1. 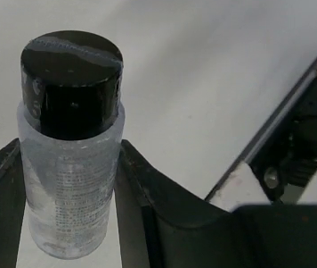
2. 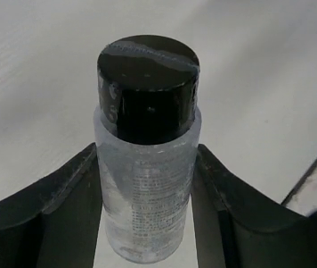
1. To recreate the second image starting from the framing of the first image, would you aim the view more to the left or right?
left
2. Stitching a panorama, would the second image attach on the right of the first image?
no
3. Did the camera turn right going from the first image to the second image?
no
